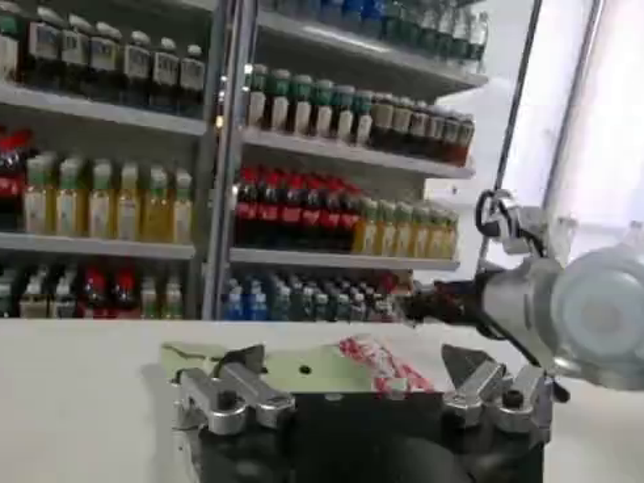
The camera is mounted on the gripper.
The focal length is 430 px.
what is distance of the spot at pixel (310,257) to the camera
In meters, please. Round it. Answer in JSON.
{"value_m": 1.41}
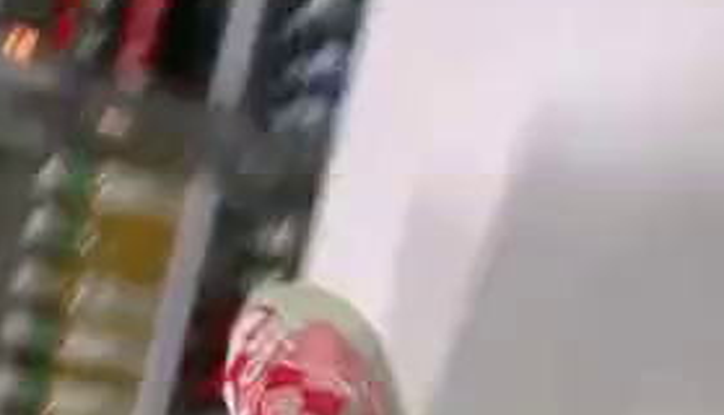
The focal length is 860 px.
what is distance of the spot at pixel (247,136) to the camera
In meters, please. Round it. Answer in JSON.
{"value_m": 1.14}
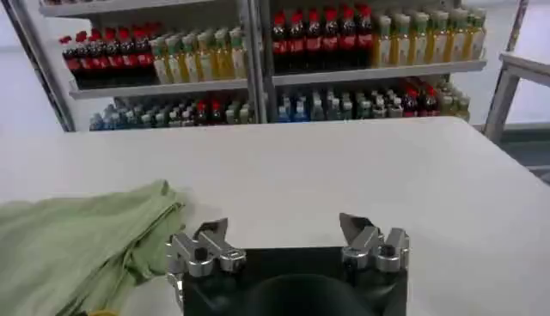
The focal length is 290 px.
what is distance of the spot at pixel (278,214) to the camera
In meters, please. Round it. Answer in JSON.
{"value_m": 0.36}
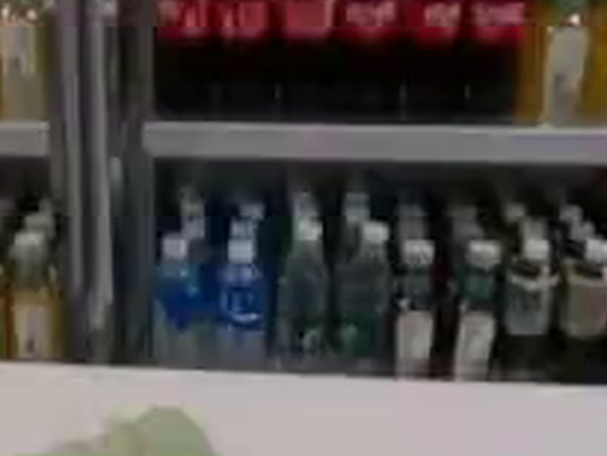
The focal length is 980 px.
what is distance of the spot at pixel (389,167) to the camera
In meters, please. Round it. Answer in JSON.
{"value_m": 1.41}
